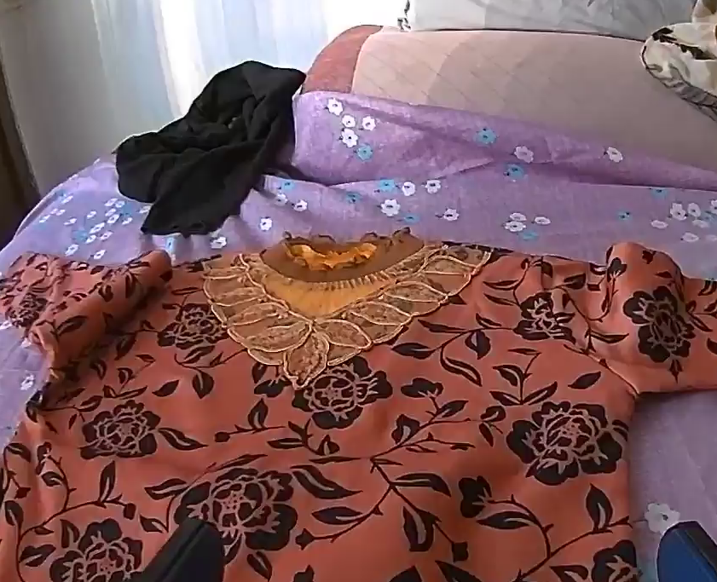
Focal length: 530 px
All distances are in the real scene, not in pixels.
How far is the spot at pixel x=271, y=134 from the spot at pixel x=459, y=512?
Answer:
650 millimetres
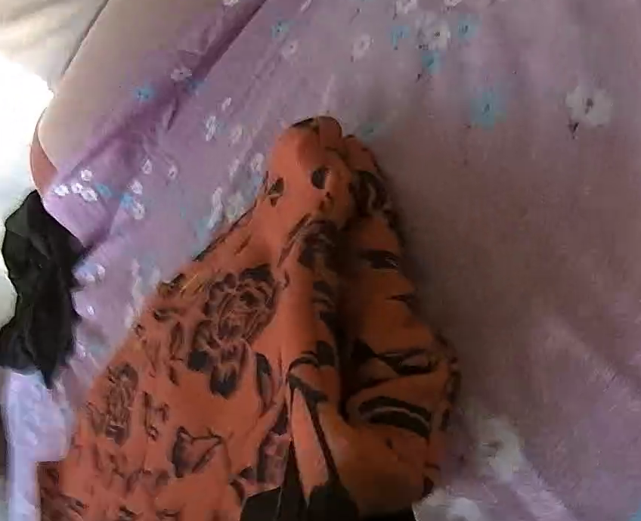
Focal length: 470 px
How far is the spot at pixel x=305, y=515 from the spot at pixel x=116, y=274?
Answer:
539 millimetres
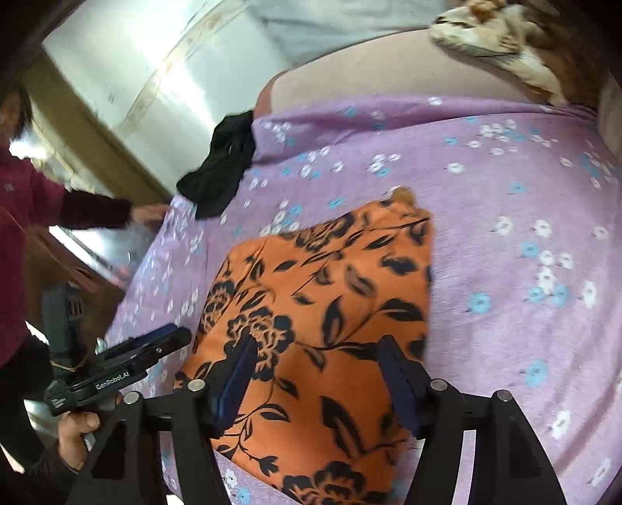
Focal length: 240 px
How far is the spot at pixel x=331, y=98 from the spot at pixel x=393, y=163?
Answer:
232 millimetres
